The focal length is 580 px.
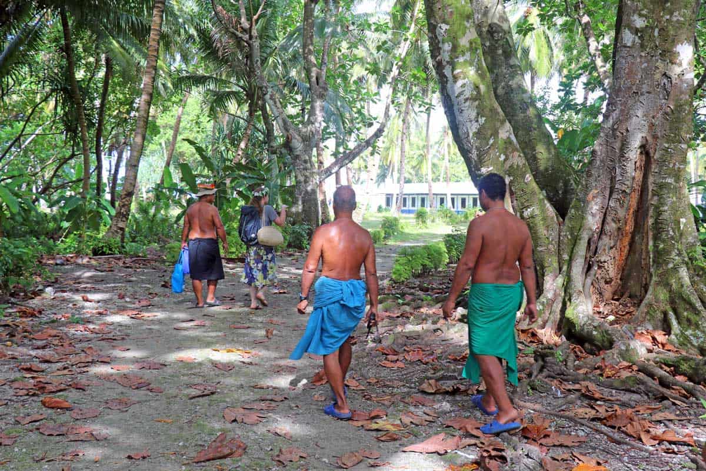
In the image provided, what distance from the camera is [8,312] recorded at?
7.15 meters

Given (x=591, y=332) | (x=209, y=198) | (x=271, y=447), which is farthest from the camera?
(x=209, y=198)

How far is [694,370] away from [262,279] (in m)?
5.42

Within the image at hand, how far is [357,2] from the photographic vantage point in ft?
78.7

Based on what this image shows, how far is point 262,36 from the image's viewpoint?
65.3ft

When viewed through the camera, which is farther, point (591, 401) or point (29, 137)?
point (29, 137)

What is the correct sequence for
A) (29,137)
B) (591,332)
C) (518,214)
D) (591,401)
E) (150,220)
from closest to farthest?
(591,401) → (591,332) → (518,214) → (150,220) → (29,137)

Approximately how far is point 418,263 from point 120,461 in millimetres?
8540

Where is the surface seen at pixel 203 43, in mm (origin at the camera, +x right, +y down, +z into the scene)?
(-5330, -6838, 20641)

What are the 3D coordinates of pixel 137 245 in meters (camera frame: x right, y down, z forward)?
(-5.00, 0.23, 13.45)

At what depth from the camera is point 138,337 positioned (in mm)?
6488

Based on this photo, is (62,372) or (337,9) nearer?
(62,372)

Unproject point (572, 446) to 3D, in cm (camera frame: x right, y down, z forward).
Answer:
(140, 134, 369)

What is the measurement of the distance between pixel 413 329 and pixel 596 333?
2131 millimetres

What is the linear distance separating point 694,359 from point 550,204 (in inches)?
96.5

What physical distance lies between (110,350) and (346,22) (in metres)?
13.7

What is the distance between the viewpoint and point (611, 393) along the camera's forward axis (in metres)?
4.58

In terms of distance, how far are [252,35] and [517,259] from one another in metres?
12.5

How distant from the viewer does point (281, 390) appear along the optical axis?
4.89m

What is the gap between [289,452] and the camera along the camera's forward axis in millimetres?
3592

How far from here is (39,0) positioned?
514 inches

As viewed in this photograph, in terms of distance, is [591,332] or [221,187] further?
[221,187]

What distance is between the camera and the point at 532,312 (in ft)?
14.0
